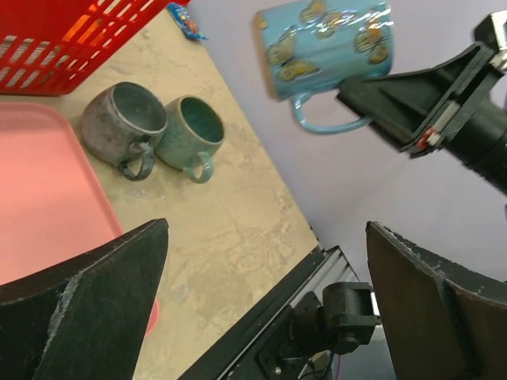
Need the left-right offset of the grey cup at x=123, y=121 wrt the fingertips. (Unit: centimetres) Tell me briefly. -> About 18.1 cm to the left.
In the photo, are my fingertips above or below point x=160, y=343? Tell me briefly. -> The fingertips appear above point x=160, y=343 in the photo.
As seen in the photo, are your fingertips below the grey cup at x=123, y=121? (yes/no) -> Yes.
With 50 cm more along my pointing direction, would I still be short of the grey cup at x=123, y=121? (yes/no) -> no
